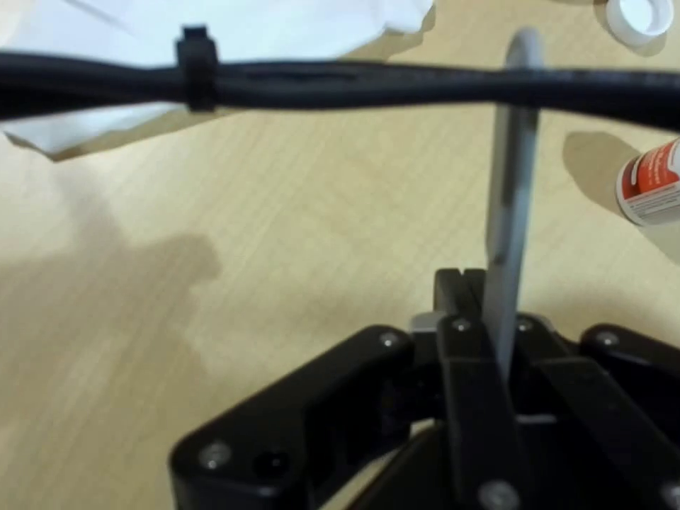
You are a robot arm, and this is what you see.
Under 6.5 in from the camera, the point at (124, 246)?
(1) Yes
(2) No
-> 2
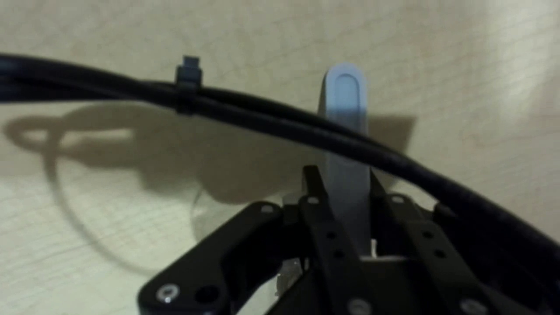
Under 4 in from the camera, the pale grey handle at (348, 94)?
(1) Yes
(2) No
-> 2
